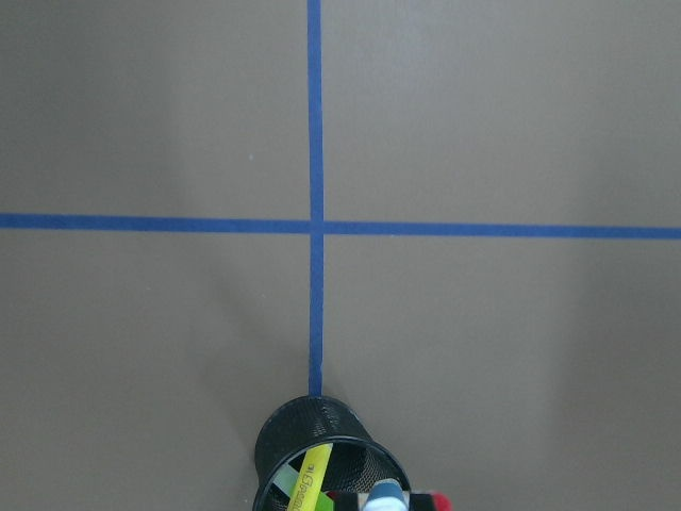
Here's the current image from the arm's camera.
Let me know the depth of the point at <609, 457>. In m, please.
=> It's about 0.409 m away.
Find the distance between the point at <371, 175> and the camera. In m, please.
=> 0.374 m or so.
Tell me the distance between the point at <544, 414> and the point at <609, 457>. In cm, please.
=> Close to 7.2 cm.
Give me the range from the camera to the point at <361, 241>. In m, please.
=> About 0.372 m.
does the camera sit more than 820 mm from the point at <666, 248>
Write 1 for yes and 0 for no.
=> 0
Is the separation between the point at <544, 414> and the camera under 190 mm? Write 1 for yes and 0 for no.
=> 0
